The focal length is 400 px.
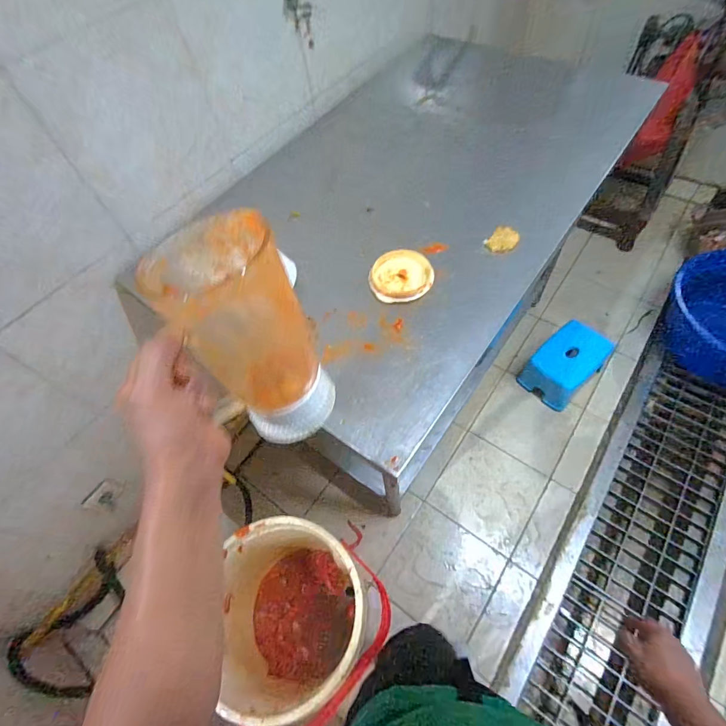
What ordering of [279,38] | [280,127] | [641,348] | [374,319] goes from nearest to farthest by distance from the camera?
1. [374,319]
2. [279,38]
3. [280,127]
4. [641,348]

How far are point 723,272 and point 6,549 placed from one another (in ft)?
7.61

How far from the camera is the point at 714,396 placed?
1.46 m

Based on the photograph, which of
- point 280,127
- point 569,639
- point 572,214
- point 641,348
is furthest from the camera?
point 641,348

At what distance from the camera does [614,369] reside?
1.51 meters

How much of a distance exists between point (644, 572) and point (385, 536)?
2.704ft

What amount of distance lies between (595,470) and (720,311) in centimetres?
74.8

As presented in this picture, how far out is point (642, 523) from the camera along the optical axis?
1.33 meters

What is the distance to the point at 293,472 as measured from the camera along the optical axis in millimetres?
1404

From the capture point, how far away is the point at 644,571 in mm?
1260

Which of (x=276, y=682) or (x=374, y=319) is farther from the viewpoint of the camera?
(x=276, y=682)

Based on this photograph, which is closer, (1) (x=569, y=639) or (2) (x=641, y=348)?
(1) (x=569, y=639)

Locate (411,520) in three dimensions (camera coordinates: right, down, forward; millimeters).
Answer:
(161, 521, 1317)

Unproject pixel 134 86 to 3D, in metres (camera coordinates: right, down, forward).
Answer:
(-0.418, -0.505, 0.725)

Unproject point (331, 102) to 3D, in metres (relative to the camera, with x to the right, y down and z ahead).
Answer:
(-0.087, -0.708, 1.079)

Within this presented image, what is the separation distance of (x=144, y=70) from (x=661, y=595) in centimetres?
187.2

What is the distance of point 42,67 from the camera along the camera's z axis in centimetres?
60.9

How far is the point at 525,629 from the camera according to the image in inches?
46.50

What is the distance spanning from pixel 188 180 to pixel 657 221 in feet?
5.99

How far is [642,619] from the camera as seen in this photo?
1.20 meters

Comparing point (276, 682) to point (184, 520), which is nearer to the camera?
point (184, 520)

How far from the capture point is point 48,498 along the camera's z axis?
987 mm

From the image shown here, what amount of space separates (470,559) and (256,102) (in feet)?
4.61
